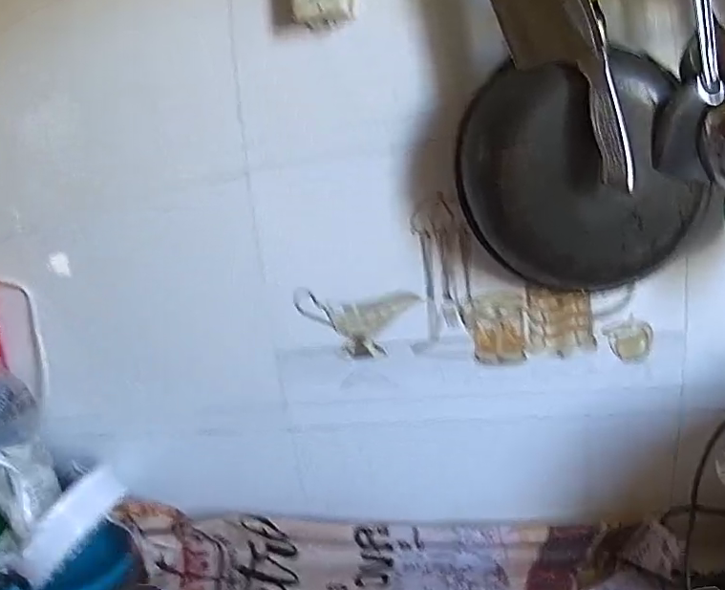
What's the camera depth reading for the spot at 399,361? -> 61.4 centimetres
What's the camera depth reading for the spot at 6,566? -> 55.1 centimetres
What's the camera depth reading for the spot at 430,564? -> 63.0 centimetres
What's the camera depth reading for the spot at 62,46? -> 61.3 centimetres
